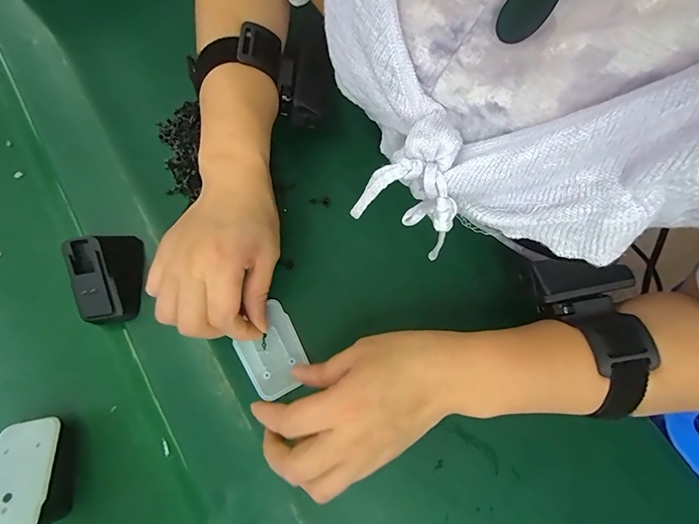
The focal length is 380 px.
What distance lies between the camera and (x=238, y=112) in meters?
0.272

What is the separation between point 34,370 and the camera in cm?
29.2

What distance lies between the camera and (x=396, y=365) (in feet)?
0.728

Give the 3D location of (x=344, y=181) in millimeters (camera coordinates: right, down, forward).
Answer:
(-5, -71, 335)

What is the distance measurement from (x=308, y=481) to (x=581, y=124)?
0.225m

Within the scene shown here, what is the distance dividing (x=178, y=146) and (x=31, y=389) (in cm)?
22.5

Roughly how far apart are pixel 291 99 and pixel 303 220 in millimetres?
101

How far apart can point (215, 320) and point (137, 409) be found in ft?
0.356

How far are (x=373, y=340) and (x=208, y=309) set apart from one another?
10.8 cm

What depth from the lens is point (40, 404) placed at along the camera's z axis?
11.20 inches

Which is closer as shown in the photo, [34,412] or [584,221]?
[584,221]

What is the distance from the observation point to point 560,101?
159 mm

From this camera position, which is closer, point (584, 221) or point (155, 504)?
point (584, 221)

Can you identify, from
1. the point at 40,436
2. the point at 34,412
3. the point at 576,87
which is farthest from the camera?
the point at 34,412

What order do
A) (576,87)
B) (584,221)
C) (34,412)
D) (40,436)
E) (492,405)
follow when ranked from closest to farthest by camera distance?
(576,87), (584,221), (492,405), (40,436), (34,412)

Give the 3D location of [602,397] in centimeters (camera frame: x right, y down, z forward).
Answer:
(14.8, 7.9, 22.4)

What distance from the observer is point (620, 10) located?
140 mm

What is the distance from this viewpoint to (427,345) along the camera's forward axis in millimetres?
233

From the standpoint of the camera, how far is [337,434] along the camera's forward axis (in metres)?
0.218

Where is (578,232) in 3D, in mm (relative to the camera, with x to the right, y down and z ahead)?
(108, -14, 181)

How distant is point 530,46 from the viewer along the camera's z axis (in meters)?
0.155

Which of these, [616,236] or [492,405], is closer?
[616,236]
